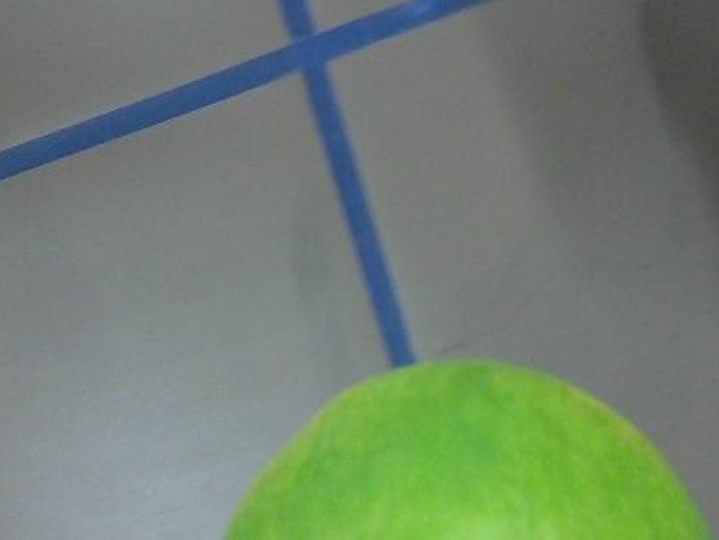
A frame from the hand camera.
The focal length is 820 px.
Q1. I'd like the distance from the camera to the spot at x=218, y=292. (in centimeters)
A1. 30.7 cm.

Q2. What is the range offset of the spot at x=0, y=94 behind the spot at x=487, y=430, in centimeters?
A2. 18.0 cm.

Q3. Find the distance between the spot at x=6, y=250 and the camera. (in centimeters)
A3. 31.3 cm.

